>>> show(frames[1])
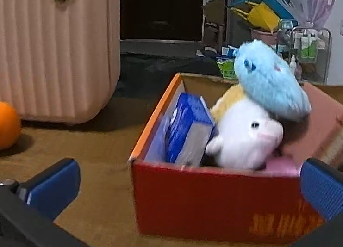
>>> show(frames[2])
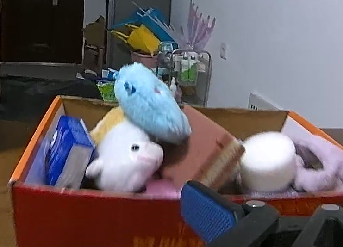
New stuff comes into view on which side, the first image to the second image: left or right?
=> right
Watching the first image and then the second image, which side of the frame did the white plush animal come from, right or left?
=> right
